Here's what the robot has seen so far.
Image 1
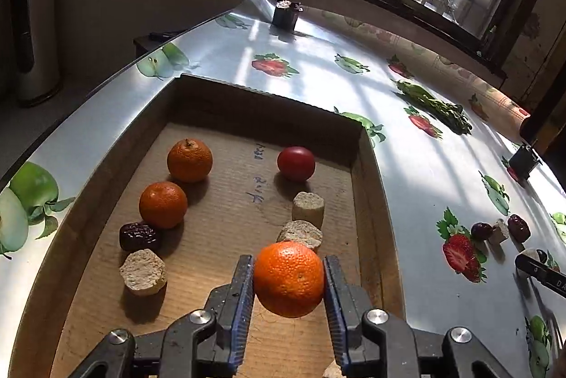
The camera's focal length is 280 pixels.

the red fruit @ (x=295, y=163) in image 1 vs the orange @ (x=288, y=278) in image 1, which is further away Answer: The red fruit
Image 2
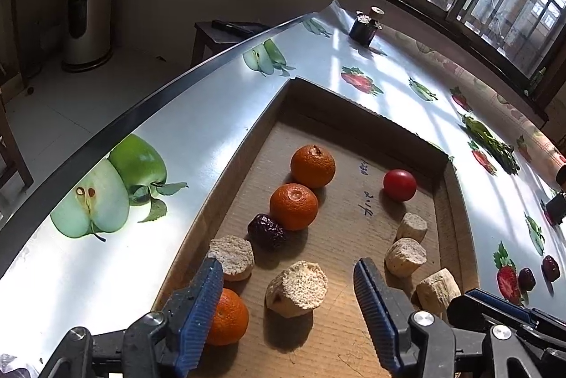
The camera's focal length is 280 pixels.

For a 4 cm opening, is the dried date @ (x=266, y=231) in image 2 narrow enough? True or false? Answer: True
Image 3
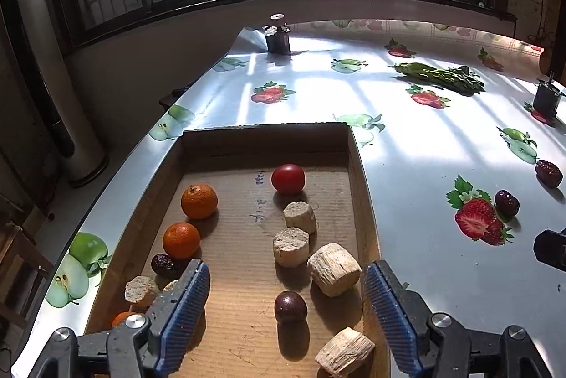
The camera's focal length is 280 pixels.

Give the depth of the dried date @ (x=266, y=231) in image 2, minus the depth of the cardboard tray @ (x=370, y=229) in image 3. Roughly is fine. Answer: -3 cm
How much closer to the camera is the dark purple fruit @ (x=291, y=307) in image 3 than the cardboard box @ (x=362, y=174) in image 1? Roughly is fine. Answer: 9 cm
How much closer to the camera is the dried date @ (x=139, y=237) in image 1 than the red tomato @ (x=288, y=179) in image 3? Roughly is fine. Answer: 11 cm
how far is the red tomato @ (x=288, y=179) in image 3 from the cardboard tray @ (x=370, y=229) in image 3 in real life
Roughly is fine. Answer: 9 cm
